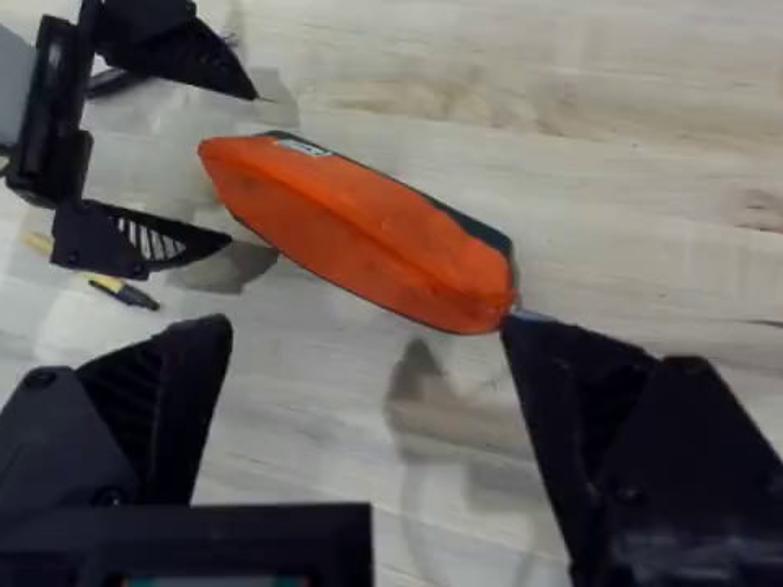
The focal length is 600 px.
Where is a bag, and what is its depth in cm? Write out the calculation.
Pixel: (356, 229)
Opposite edges: (198, 151), (512, 303)
Span in the image = √((512 − 198)² + (303 − 151)²) = 349 px
Real span ≈ 22.4 cm
Distance from the camera = focal length × real span ÷ span in the image = 600 × 22.4 ÷ 349 = 38.5 cm
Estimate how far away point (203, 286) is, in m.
0.467
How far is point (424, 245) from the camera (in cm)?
35.2
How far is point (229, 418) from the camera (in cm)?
45.0
